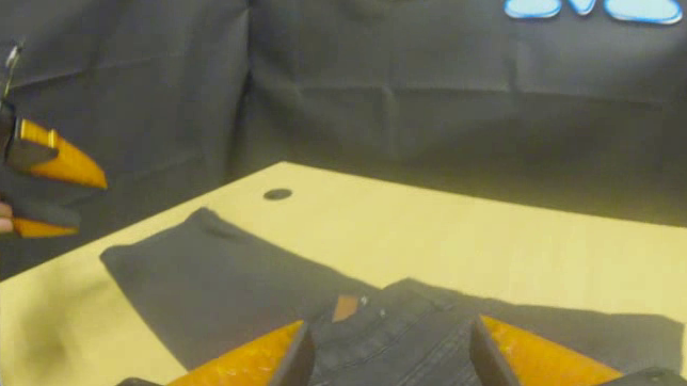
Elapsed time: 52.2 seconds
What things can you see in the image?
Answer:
There is a light table with a round hole, a dark garment that looks like trousers, orange gripper fingers, a dark cloth backdrop and part of a blue and white sign.
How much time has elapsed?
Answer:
The elapsed time is 52.2 seconds.
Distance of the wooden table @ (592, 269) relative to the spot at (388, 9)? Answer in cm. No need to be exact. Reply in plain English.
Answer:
Looks like 75 centimetres.
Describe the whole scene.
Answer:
A dark garment, which looks like a pair of trousers, is spread out on a pale yellowish table in front of a dark cloth backdrop. Two orange gripper fingers reach in from the bottom edge, and another orange-tipped gripper is at the left with a bit of a hand beside it. Part of a blue and white shape shows at the top right.
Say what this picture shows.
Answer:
It shows a gripper's view of dark clothing lying on a light-coloured table, with a second orange gripper at the left.
